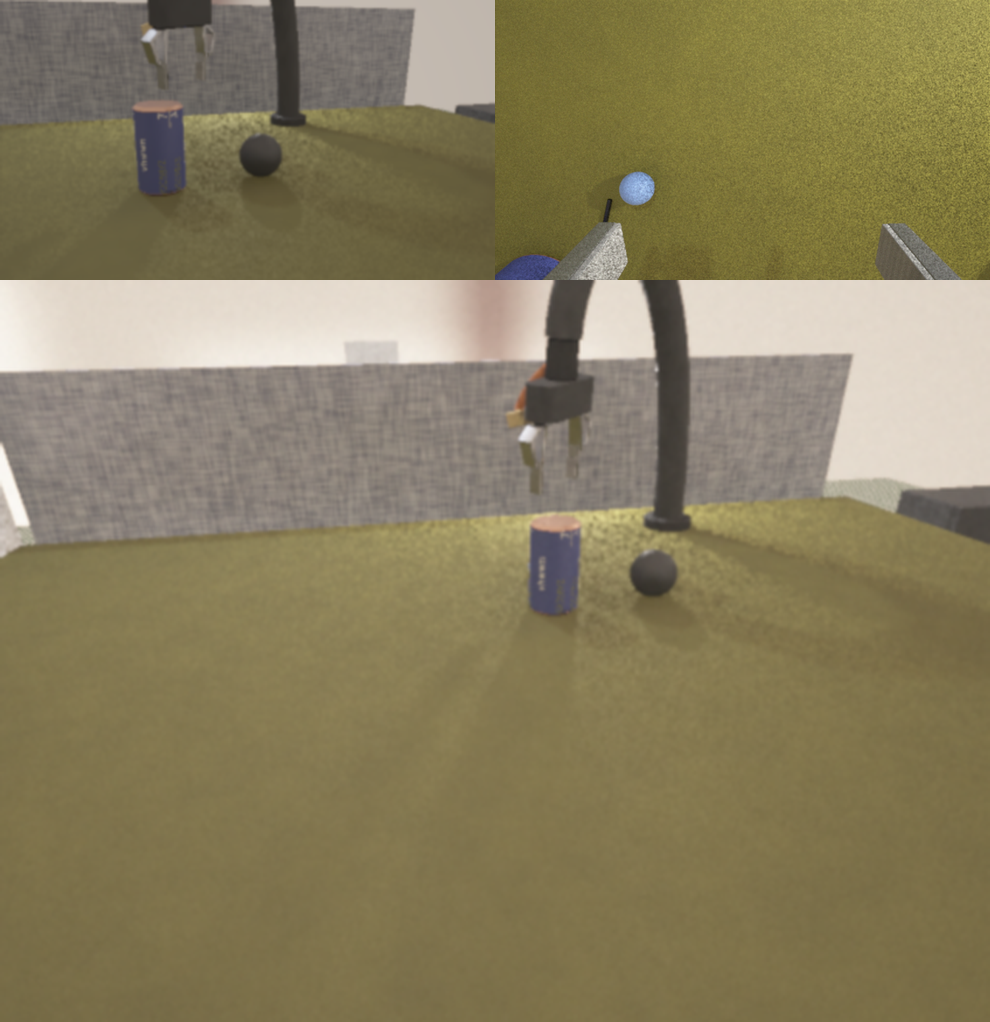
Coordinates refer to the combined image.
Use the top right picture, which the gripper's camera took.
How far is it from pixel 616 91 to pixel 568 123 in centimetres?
4.7

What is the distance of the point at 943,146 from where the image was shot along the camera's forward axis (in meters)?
0.22

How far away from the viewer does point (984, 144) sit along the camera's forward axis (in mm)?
220

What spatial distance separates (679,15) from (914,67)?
0.18 metres

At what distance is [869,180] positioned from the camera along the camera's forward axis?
22.4cm

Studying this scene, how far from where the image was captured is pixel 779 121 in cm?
20.8

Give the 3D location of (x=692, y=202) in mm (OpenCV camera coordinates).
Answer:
(-42, 53, 222)

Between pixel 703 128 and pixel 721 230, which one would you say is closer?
pixel 703 128

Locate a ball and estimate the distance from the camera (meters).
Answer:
[637,188], 0.191 meters

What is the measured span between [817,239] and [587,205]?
204mm

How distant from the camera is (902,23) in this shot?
0.638ft

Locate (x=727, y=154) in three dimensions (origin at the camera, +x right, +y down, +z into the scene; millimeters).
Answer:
(-12, 12, 213)

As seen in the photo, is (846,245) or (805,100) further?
(846,245)

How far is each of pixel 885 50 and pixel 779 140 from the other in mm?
106

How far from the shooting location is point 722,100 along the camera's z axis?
0.20 m

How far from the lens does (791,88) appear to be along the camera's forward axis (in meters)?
0.20

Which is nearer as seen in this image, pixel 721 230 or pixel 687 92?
pixel 687 92

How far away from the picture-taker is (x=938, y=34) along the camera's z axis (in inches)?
7.77
